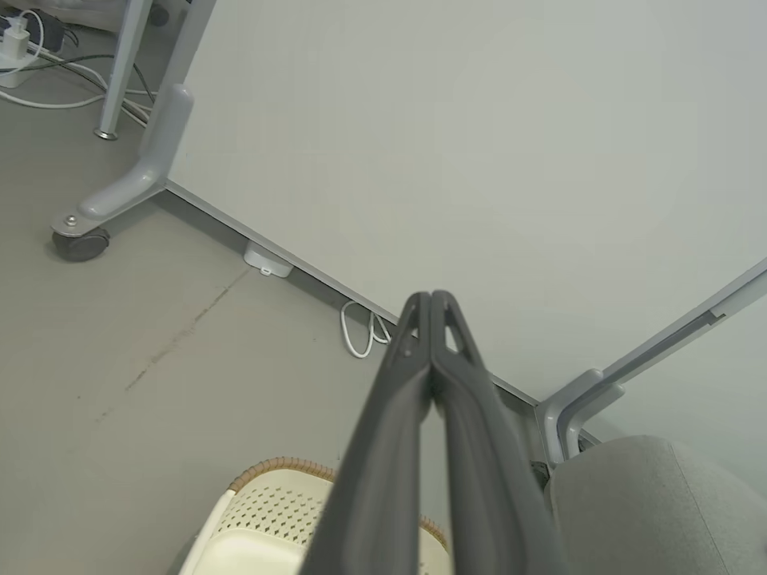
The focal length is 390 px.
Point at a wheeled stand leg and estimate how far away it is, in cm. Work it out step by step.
Location: (81, 238)
Edges: (64, 257), (193, 103)
Apparent span = √((193 − 64)² + (257 − 103)²) = 201 px
Real span ≈ 29.9 cm
Distance = focal length × real span ÷ apparent span = 390 × 29.9 ÷ 201 = 58.0 cm
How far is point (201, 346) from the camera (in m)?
0.599
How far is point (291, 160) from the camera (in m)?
0.653
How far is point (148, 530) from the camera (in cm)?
41.5
